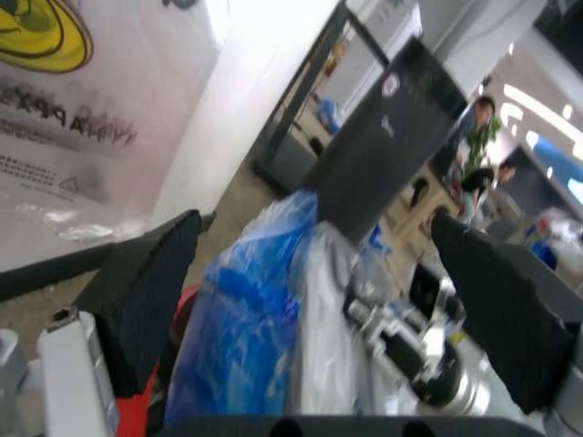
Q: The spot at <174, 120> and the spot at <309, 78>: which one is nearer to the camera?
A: The spot at <174, 120> is closest.
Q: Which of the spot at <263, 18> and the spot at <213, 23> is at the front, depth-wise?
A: That's the spot at <213, 23>.
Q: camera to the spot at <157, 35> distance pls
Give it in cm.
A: About 27.5 cm.
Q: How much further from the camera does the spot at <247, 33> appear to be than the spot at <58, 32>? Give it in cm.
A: 22.2 cm farther.
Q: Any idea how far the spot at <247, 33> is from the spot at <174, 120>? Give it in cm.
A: Somewhere around 19.7 cm.
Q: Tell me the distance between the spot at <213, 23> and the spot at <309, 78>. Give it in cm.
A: Roughly 92.6 cm.
